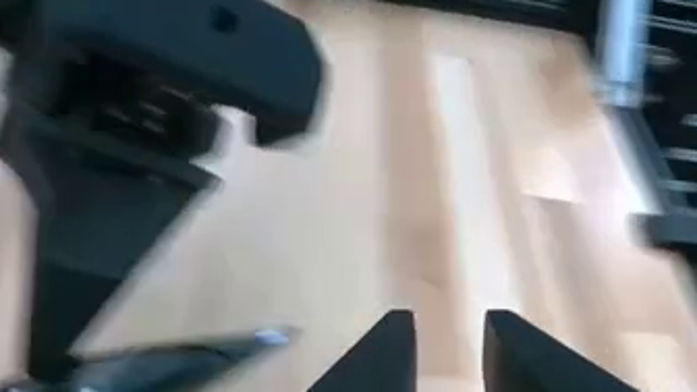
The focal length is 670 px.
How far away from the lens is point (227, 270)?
1.136 ft

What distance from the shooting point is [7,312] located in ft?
1.02

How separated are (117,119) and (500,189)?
28.3cm

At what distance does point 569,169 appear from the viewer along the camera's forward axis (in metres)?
0.45

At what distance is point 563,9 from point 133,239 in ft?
1.63

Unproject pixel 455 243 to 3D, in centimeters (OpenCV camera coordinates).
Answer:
(6.2, 2.8, 38.3)

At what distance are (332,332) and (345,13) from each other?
1.070ft

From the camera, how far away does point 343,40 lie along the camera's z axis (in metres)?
0.54

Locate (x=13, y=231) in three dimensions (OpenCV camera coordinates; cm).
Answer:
(-16.7, 1.8, 34.7)

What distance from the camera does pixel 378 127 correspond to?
45.5 cm

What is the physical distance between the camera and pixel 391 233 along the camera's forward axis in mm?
383

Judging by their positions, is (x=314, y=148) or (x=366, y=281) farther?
(x=314, y=148)

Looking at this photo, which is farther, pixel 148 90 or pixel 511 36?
pixel 511 36

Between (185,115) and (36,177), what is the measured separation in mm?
46

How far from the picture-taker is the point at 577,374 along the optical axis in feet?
0.26

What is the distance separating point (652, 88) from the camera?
633 mm

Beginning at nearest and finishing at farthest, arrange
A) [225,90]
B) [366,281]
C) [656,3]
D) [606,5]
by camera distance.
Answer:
[225,90] → [366,281] → [606,5] → [656,3]

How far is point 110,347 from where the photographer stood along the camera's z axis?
0.996 ft

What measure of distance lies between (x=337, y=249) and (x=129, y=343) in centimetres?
11.7

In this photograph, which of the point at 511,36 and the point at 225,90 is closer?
the point at 225,90

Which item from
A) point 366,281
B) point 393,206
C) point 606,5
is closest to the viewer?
point 366,281

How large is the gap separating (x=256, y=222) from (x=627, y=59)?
0.34 meters

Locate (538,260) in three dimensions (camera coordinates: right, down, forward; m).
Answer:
(0.110, 0.037, 0.382)
